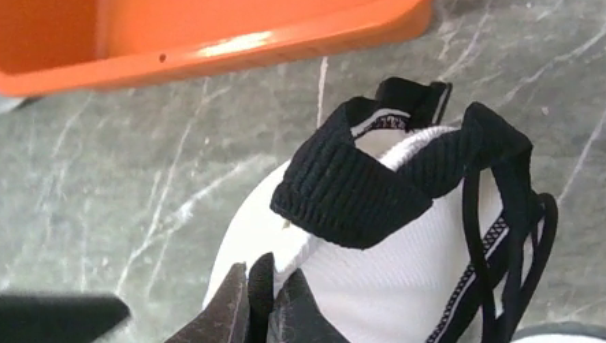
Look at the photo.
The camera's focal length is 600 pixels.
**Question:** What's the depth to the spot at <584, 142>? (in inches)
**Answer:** 14.9 inches

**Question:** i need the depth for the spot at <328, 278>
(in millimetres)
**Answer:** 174 millimetres

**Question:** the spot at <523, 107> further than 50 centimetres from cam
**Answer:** no

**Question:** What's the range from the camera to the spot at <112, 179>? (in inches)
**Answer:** 21.2 inches

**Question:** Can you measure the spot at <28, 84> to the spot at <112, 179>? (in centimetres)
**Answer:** 12.1 centimetres

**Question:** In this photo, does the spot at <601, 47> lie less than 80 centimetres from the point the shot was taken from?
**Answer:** yes

